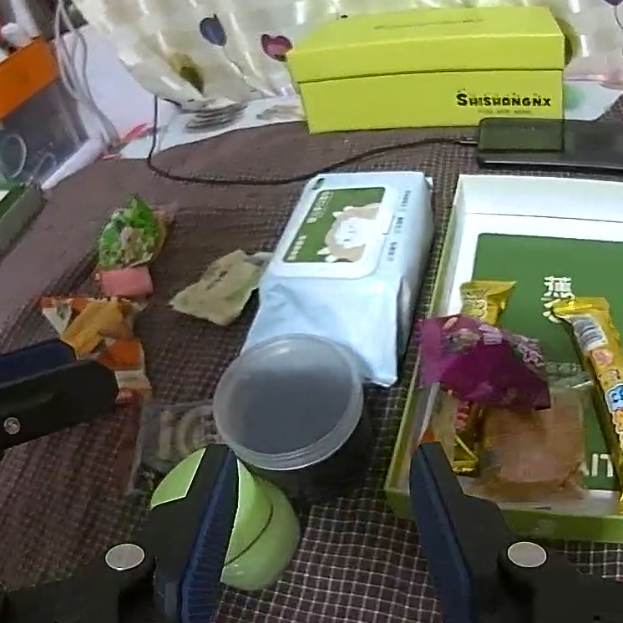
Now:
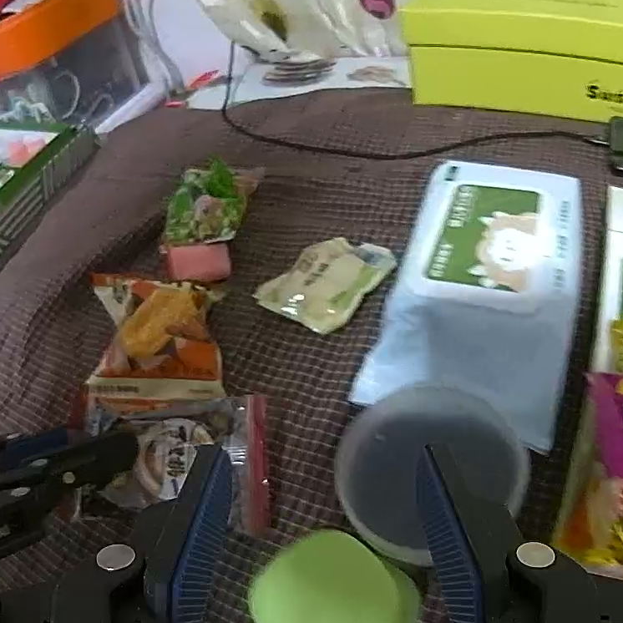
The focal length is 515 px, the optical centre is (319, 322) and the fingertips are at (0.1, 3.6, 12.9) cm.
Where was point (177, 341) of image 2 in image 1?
[107, 340]
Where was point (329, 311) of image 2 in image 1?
[227, 306]
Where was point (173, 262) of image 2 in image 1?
[105, 284]
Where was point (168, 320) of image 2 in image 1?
[99, 325]
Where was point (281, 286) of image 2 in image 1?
[190, 293]
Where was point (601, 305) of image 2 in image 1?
[447, 269]
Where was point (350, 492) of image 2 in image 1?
[228, 425]
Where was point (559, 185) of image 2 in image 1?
[403, 179]
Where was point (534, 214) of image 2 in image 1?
[377, 203]
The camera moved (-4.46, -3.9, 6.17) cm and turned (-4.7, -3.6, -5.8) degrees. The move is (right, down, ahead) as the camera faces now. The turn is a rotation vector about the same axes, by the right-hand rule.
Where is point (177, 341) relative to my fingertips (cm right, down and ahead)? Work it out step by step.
Same point in image 1: (107, 340)
Lens distortion: significant, but it mostly cancels in the depth
Corrected for the turn = (107, 340) rotated by (4.7, 3.6, 5.8) degrees = (145, 278)
Disparity in y = 278 - 341 = -63 px
Pixels from centre = 278 - 322 = -44 px
Depth = (focal length * move down - pixels from centre * move ahead) / disparity = (515 * (-3.9) - (-44) * 6.17) / (-63) = (-2008.5 - (-271.48)) / (-63) = -1737.02 / (-63) = 27.6 cm
Right of the camera ≈ -7.8 cm
Down from the camera ≈ 1.0 cm
From the fingertips = (right, down, depth) - fingertips = (-7.8, 1.0, 27.6) - (0.1, 3.6, 12.9) = (-7.9, -2.6, 14.7) cm
Between the fingers? no
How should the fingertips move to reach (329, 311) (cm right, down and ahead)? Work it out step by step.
Same point in image 1: (227, 306)
Lens distortion: small
Corrected for the turn = (227, 306) rotated by (4.7, 3.6, 5.8) degrees = (264, 256)
Disparity in x = 264 - 329 = -65 px
Pixels from centre = 264 - 319 = -55 px
Depth = (focal length * move right - pixels from centre * move ahead) / disparity = (515 * (-4.46) - (-55) * 6.17) / (-65) = (-2296.9 - (-339.35)) / (-65) = -1957.55 / (-65) = 30.1 cm
Right of the camera = (x - centre x) * depth / focal length = (329 - 319) * 30.1 / 515 = 0.6 cm
Down from the camera = (y - centre y) * depth / focal length = (311 - 322) * 30.1 / 515 = -0.6 cm
From the fingertips = (right, down, depth) - fingertips = (0.6, -0.6, 30.1) - (0.1, 3.6, 12.9) = (0.5, -4.2, 17.2) cm
Between the fingers? no
